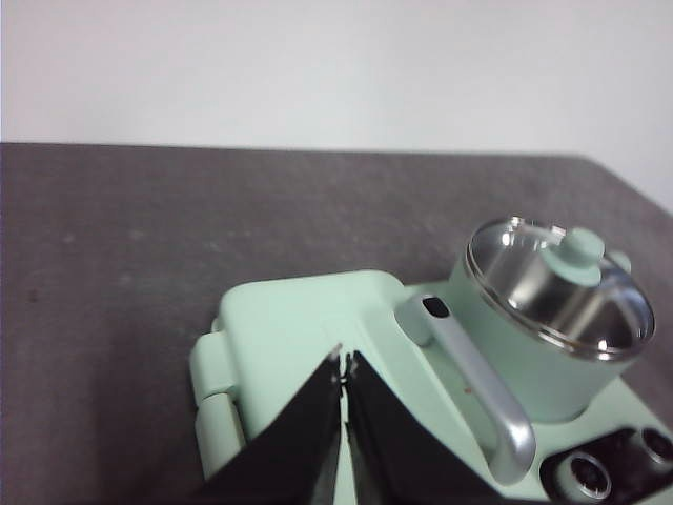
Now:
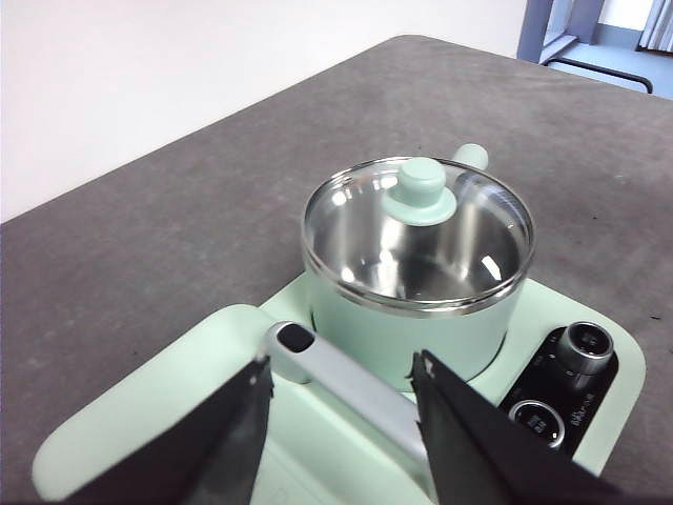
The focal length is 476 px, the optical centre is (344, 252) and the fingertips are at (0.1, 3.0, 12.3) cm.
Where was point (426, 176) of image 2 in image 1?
[589, 246]
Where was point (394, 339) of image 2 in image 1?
[506, 348]
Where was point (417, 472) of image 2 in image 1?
[489, 446]
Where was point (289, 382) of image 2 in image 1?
[410, 340]
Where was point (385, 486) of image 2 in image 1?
[457, 441]
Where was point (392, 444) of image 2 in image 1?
[485, 416]
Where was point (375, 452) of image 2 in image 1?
[459, 417]
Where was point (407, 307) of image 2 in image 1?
[530, 327]
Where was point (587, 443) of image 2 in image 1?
out of view
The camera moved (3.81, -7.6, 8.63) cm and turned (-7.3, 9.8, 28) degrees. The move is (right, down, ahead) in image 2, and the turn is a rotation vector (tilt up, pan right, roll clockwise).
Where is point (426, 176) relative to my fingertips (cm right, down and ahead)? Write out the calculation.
Match in image 1: (589, 246)
Lens distortion: small
With the camera's turn undone = (589, 246) rotated by (7.3, -9.8, -28) degrees = (457, 98)
Parallax in y = 98 − 176 = -78 px
Pixels from centre = 98 − 252 = -154 px
Depth = (focal length × move down − pixels from centre × move ahead) ÷ parallax = (476 × (-7.6) − (-154) × 8.63) ÷ (-78) = (-3617.6 − (-1329.02)) ÷ (-78) = -2288.58 ÷ (-78) = 29.3 cm
Right of the camera = (x − centre x) × depth ÷ focal length = (426 − 344) × 29.3 ÷ 476 = 5.0 cm
Down from the camera = (y − centre y) × depth ÷ focal length = (176 − 252) × 29.3 ÷ 476 = -4.7 cm
Offset = (right, down, depth) − fingertips = (5.0, -4.7, 29.3) − (0.1, 3.0, 12.3) = (4.9, -7.7, 17.0) cm
Is that point where the fingertips would close? no
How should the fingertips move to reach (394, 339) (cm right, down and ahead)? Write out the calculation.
Match in image 1: (506, 348)
Lens distortion: small
With the camera's turn undone = (506, 348) rotated by (7.3, -9.8, -28) degrees = (432, 222)
Parallax in y = 222 − 339 = -117 px
Pixels from centre = 222 − 252 = -30 px
Depth = (focal length × move down − pixels from centre × move ahead) ÷ parallax = (476 × (-7.6) − (-30) × 8.63) ÷ (-117) = (-3617.6 − (-258.9)) ÷ (-117) = -3358.7 ÷ (-117) = 28.7 cm
Right of the camera = (x − centre x) × depth ÷ focal length = (394 − 344) × 28.7 ÷ 476 = 3.0 cm
Down from the camera = (y − centre y) × depth ÷ focal length = (339 − 252) × 28.7 ÷ 476 = 5.2 cm
Offset = (right, down, depth) − fingertips = (3.0, 5.2, 28.7) − (0.1, 3.0, 12.3) = (2.9, 2.2, 16.4) cm
Is that point where the fingertips would close? no
